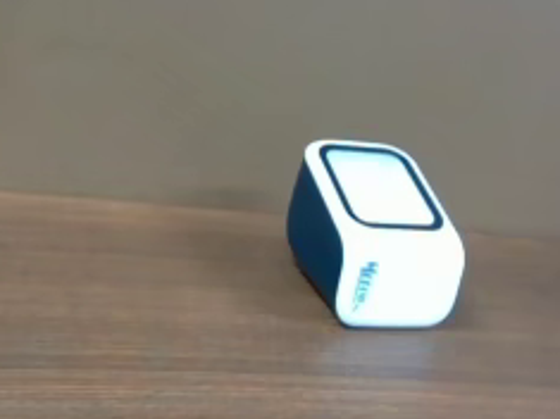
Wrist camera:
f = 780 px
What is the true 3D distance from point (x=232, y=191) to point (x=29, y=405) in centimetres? 31.9
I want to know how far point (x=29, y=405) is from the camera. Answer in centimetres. 36.5
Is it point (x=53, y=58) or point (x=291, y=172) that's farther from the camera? point (x=291, y=172)
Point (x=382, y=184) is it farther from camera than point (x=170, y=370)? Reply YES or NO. YES
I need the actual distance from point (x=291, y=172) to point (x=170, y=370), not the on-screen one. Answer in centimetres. 27.1
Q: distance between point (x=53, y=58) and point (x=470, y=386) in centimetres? 36.1
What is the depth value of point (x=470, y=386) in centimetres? 48.8
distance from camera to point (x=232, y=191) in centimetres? 65.2
